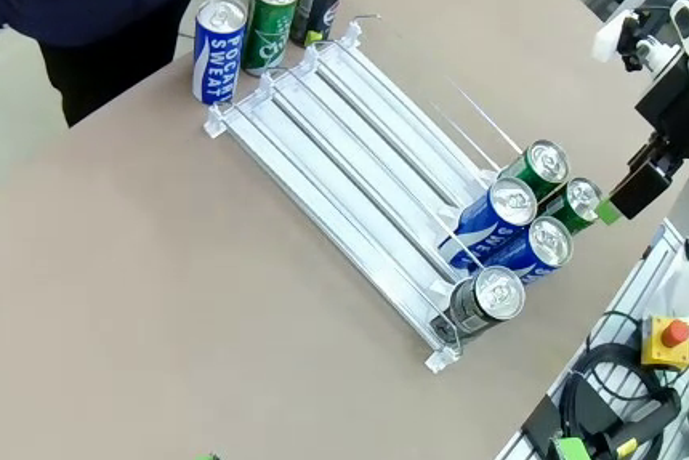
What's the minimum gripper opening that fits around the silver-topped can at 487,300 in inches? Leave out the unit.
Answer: 2.0
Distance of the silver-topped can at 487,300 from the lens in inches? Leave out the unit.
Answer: 20.5
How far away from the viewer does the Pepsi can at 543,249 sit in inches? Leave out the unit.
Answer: 20.9
